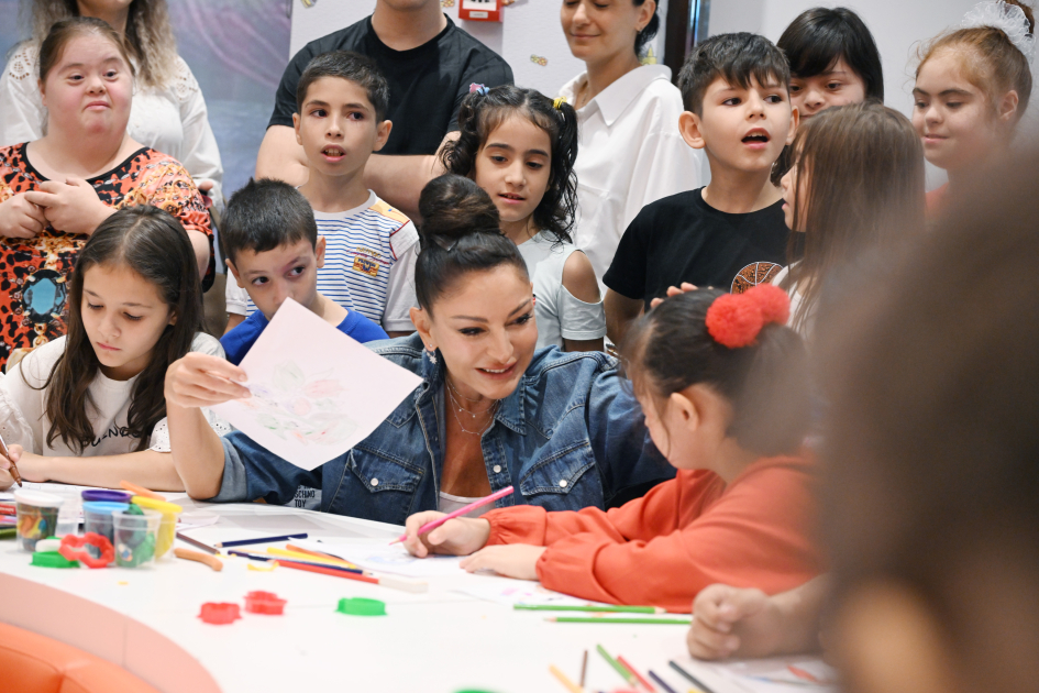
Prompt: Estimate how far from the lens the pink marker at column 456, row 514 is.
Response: 1.75 m

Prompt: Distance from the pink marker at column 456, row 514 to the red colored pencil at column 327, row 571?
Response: 0.20 m

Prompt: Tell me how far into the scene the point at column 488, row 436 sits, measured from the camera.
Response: 2.05 m

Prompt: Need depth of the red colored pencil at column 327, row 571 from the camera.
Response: 1.62 m

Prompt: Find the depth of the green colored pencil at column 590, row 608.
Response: 1.52 m

